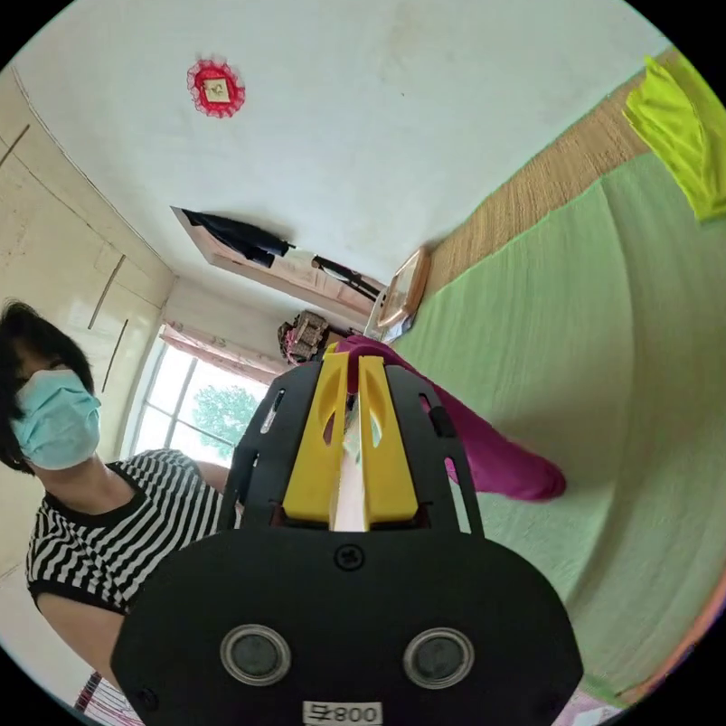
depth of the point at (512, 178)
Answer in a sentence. The estimated depth of the point at (512, 178) from the camera is 61.8 centimeters.
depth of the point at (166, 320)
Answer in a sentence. The estimated depth of the point at (166, 320) from the camera is 317.3 centimeters.
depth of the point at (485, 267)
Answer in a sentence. The estimated depth of the point at (485, 267) from the camera is 68.7 centimeters.
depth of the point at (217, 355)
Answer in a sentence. The estimated depth of the point at (217, 355) from the camera is 337.8 centimeters.
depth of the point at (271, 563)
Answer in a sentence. The estimated depth of the point at (271, 563) from the camera is 4.2 centimeters.
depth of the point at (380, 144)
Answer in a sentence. The estimated depth of the point at (380, 144) from the camera is 67.6 centimeters.
